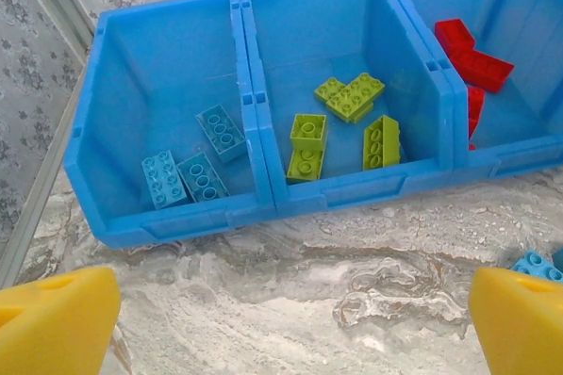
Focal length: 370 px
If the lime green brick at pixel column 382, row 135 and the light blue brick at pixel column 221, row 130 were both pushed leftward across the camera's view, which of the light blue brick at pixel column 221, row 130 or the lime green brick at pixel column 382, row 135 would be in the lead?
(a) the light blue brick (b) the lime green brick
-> (a)
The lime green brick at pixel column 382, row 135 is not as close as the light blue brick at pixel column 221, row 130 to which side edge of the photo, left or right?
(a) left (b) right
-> (a)
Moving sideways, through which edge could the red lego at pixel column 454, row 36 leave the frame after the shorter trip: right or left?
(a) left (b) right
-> (b)
